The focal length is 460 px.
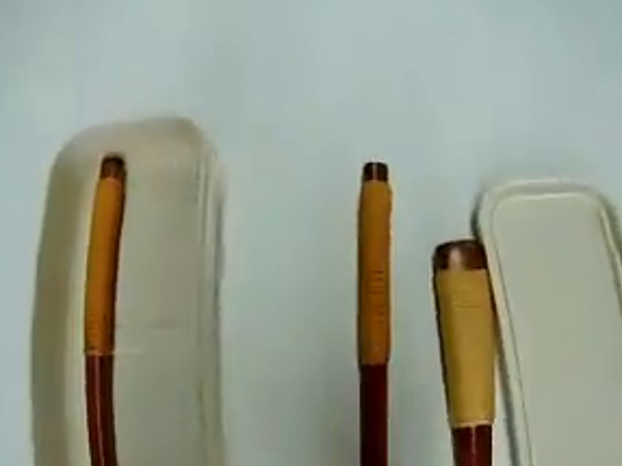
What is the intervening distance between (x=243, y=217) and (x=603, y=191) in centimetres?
12.5

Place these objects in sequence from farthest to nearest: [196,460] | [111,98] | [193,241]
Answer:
[111,98] > [193,241] > [196,460]

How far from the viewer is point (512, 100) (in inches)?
6.12

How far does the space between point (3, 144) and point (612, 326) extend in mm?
237

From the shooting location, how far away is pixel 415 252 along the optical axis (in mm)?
136

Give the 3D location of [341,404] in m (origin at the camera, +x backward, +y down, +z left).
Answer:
(-0.121, 0.048, -0.008)

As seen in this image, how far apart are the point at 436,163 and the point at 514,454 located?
0.096 m

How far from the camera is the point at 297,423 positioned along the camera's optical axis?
120 mm

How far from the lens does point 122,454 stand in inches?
4.53

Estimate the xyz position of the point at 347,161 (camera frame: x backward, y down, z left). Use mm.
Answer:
(-146, -23, -12)

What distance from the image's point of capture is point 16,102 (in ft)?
0.524

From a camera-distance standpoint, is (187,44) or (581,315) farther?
(187,44)

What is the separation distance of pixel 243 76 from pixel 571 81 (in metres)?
0.130

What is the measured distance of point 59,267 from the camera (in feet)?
0.443

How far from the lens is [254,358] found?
0.126 metres

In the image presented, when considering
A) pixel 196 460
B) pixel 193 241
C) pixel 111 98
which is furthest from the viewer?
pixel 111 98

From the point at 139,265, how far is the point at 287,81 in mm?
80

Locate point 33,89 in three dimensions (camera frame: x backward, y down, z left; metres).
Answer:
(-0.161, -0.062, 0.119)

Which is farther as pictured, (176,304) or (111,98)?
(111,98)

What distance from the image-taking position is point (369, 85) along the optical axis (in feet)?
0.514

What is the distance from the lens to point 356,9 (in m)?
0.170

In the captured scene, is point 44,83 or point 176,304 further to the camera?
point 44,83

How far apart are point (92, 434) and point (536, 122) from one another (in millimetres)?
183
